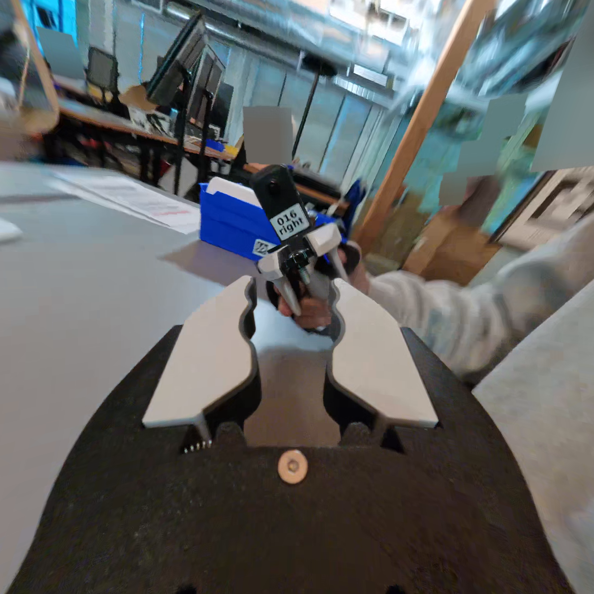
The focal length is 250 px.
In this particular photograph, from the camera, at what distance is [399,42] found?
11.338 feet

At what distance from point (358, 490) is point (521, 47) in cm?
421.0

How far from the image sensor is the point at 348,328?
0.300 feet

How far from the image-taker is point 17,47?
0.26m

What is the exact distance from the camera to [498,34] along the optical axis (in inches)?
86.42

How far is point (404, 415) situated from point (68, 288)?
33.3cm

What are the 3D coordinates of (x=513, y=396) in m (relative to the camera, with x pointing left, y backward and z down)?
(-0.209, -0.240, 0.096)

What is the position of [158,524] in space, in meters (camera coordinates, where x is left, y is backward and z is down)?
(0.024, -0.043, 0.039)

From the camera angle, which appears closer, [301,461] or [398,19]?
[301,461]

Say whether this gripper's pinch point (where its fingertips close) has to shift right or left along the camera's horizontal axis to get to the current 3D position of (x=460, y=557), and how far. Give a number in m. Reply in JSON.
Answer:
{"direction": "right", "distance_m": 0.027}

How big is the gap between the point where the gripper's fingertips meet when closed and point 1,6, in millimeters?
411

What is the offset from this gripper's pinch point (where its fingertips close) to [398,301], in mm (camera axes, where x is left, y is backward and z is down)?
(-134, -182, 16)

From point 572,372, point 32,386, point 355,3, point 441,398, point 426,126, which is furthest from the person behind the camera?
point 355,3

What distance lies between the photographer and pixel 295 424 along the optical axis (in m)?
0.21

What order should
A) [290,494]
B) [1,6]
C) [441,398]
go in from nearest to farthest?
1. [290,494]
2. [441,398]
3. [1,6]

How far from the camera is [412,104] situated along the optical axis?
4434 mm

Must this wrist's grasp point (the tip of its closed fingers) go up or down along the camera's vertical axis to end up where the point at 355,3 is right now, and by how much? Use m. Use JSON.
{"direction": "up", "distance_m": 4.058}

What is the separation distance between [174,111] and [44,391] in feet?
15.12

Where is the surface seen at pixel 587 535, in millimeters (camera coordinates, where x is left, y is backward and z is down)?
(-195, -167, 160)

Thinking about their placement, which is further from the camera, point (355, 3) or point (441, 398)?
point (355, 3)

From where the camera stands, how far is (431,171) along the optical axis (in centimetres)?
486.1

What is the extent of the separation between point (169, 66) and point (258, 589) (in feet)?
4.06

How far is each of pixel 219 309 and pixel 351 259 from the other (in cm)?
16.0

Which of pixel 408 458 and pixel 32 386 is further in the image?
pixel 32 386

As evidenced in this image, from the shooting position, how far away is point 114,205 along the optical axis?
0.50 meters

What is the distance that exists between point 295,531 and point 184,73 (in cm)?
131.6

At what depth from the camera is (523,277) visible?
1.050 feet
